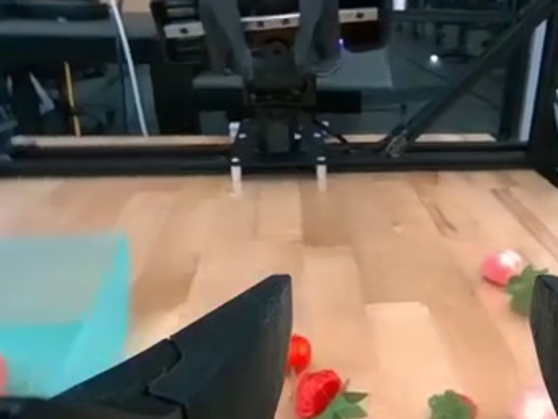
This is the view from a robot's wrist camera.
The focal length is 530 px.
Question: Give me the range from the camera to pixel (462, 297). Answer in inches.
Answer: about 16.4 in

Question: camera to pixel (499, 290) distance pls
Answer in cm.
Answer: about 42.2 cm

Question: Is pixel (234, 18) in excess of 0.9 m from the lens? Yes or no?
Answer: no

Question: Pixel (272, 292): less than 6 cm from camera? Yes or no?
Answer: no

